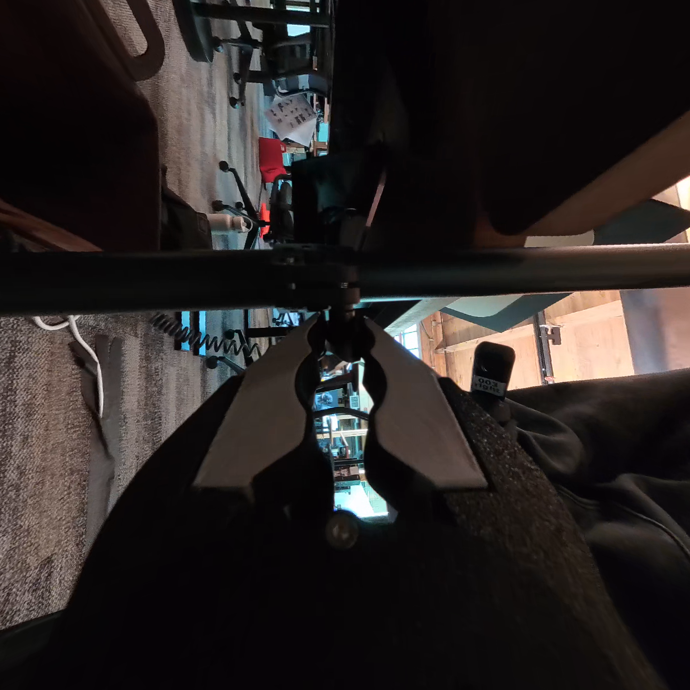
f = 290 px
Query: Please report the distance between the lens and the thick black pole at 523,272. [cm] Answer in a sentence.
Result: In camera coordinates, the thick black pole at 523,272 has a depth of 13.9 cm.
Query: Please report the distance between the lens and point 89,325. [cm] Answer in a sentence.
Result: In camera coordinates, point 89,325 has a depth of 73.1 cm.
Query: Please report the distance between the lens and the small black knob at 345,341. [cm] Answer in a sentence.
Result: In camera coordinates, the small black knob at 345,341 has a depth of 13.0 cm.
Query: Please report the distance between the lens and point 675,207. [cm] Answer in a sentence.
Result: In camera coordinates, point 675,207 has a depth of 38.6 cm.
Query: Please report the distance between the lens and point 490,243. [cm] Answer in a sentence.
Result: In camera coordinates, point 490,243 has a depth of 14.7 cm.
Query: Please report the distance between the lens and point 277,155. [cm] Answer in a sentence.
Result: In camera coordinates, point 277,155 has a depth of 356.6 cm.
